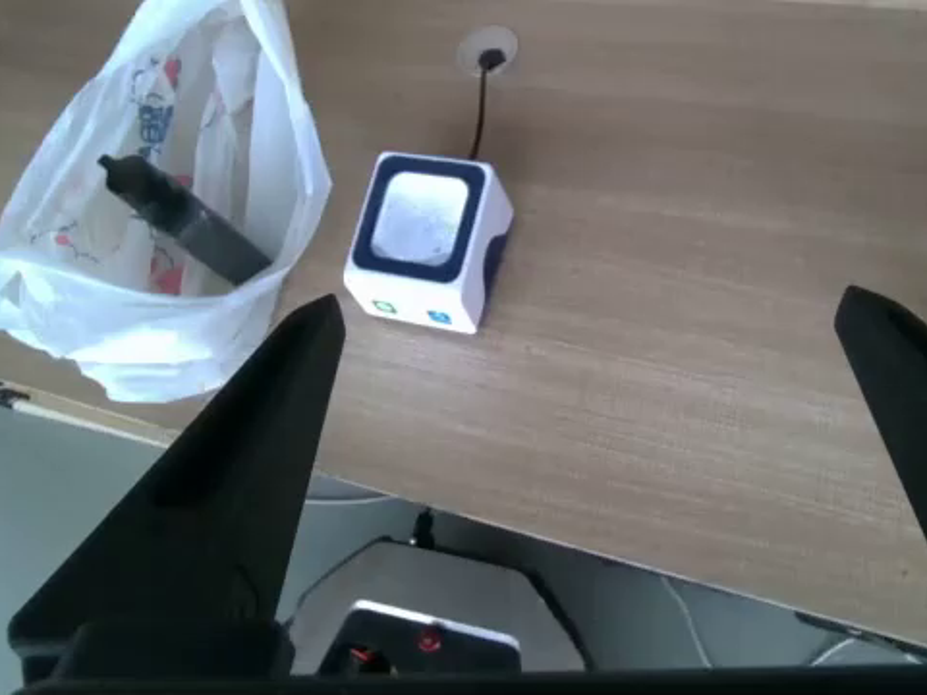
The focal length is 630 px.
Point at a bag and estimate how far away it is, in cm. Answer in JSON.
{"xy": [80, 280], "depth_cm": 40.5}
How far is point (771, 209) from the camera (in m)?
0.483
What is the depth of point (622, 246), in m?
0.491
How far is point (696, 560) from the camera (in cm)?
40.3
